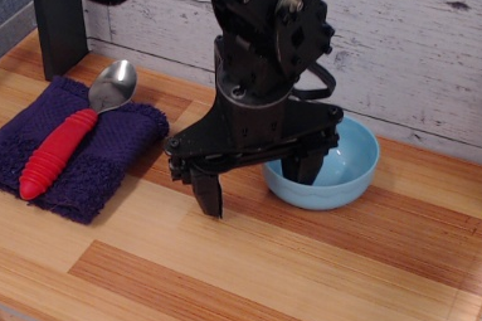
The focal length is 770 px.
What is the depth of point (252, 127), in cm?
41.0
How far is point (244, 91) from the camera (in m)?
0.386
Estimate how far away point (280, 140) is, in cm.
42.6
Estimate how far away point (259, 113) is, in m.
0.401
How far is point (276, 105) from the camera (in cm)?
38.5
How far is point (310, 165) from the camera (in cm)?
45.0
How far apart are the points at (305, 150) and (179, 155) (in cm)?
7.5
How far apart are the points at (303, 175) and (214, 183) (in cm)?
5.7
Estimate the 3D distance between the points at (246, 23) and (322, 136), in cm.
10.3
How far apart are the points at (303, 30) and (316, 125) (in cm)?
8.6
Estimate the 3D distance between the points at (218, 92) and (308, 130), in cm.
5.6
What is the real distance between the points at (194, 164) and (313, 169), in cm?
7.3
